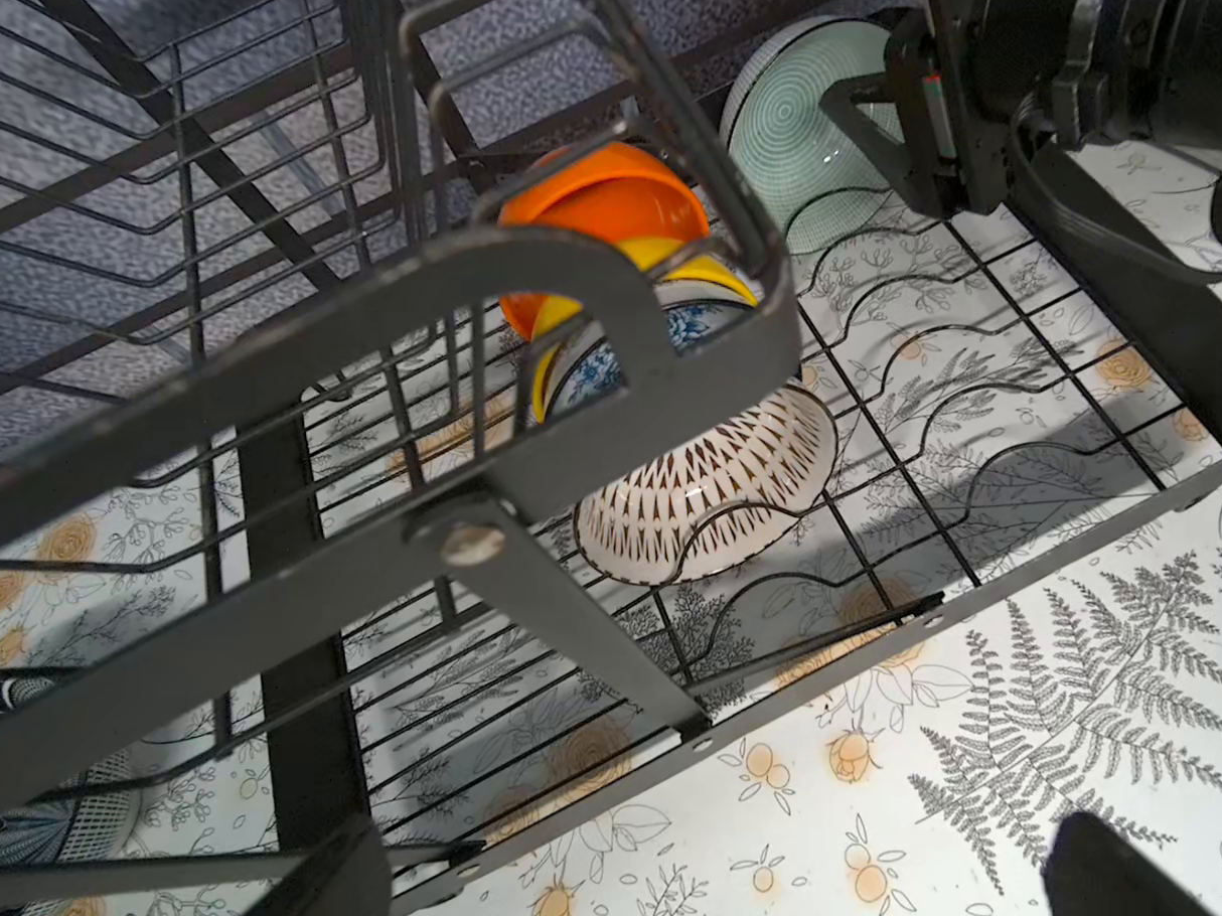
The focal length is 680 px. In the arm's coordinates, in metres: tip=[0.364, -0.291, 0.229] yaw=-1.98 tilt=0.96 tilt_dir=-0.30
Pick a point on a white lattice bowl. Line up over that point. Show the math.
White lattice bowl: pixel (707, 498)
Where the gripper would land: (792, 841)
Error right in the image ≈ -0.030 m
Error up in the image ≈ 0.134 m
Image right, in the arm's axes = (cos(yaw), sin(yaw)) = (cos(-1.98), sin(-1.98)) = (-0.398, -0.917)
Image up, in the arm's axes = (-sin(yaw), cos(yaw)) = (0.917, -0.398)
Move = error right × image right + error up × image up = -0.030 × (-0.398, -0.917) + 0.134 × (0.917, -0.398) = (0.135, -0.026) m
Target = tip + move = (0.364, -0.291) + (0.135, -0.026) = (0.499, -0.317) m
Distance to move = √(0.135² + (-0.026)²) = 0.137 m
Already lined up (within 0.02 m)? 0.137 ≥ 0.02, so no
